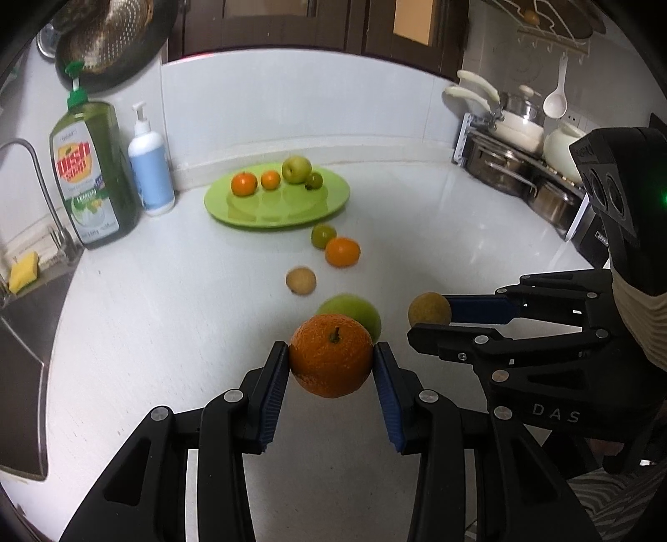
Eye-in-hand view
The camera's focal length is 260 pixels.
Input: what is distance of point (334, 77) to the camera
(in cm) Tell me briefly.
Output: It's about 37.9 centimeters away.
Input: closer to camera: point (346, 83) or point (386, 460)? Tell me briefly.
Output: Point (386, 460) is closer to the camera.
Input: What's the depth of point (139, 192) in this frame (cm)? Tell me briefly.
Output: That's 29.7 centimeters.
Input: In this image, which is closer: point (411, 365) or point (426, 402)? Tell me briefly.
Output: Point (426, 402) is closest.
Input: How far is point (347, 277) to point (346, 83) (cm)? Tell me briefly.
Output: Around 41.5 centimeters.
